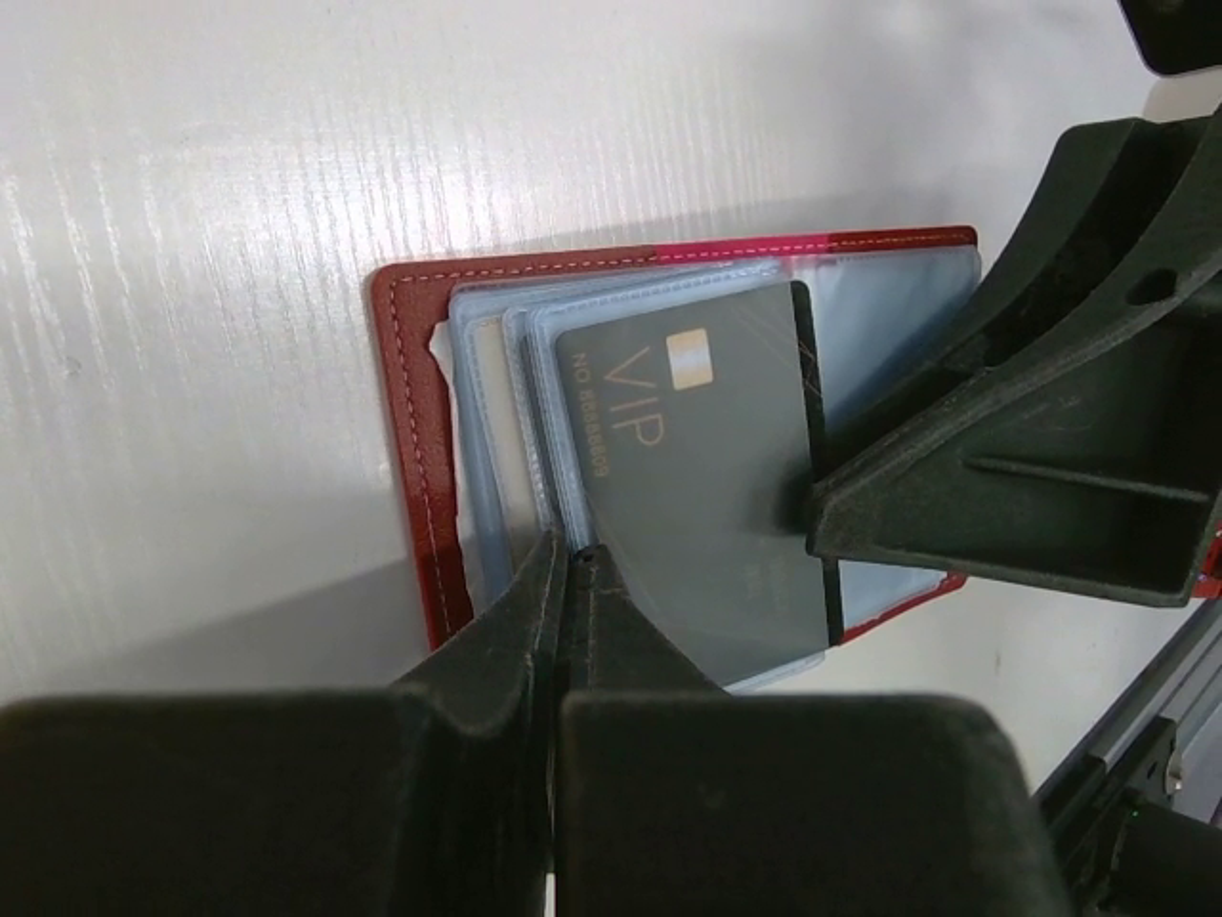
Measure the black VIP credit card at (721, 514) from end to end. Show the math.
True size ≈ 8.3 cm
Edge pixels: (678, 308), (755, 672)
Size in the image = √((755 - 678)² + (672 - 308)²) = 372 px
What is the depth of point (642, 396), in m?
0.15
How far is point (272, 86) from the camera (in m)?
0.12
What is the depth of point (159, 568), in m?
0.12
